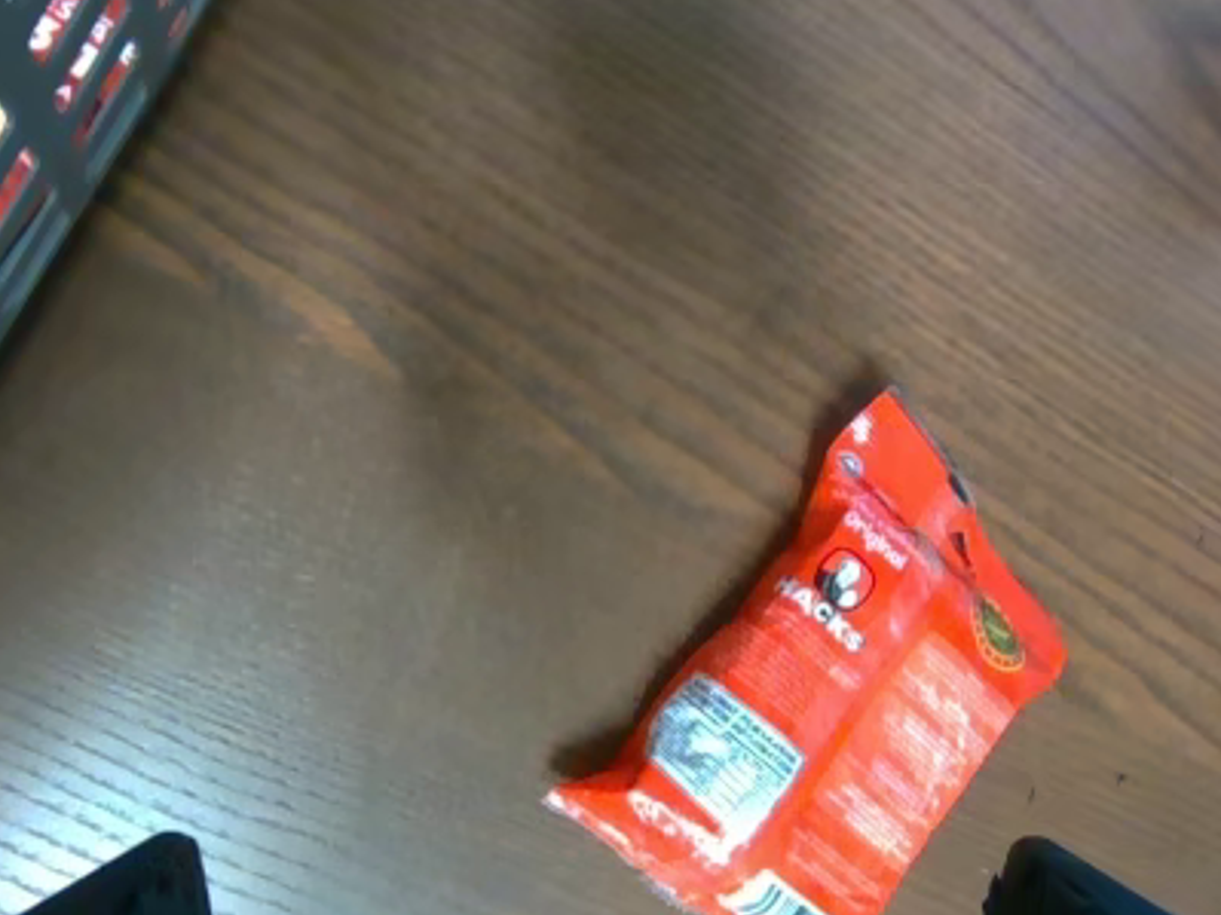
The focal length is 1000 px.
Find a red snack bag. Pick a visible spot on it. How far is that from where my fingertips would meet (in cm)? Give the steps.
Where the fingertips would meet: at (582, 892), depth ≈ 9.5 cm
Red snack bag: at (784, 781), depth ≈ 28.9 cm
Ahead = object depth - fingertip depth = 28.9 - 9.5 = 19.4 cm
Right of the fingertips ≈ 5.7 cm
Down from the fingertips ≈ 3.7 cm
Distance = √(ahead² + right² + down²) = √(19.4² + 5.7² + 3.7²) = 20.6 cm
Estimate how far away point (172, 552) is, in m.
0.282
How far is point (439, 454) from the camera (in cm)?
30.1
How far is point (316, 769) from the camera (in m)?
0.291
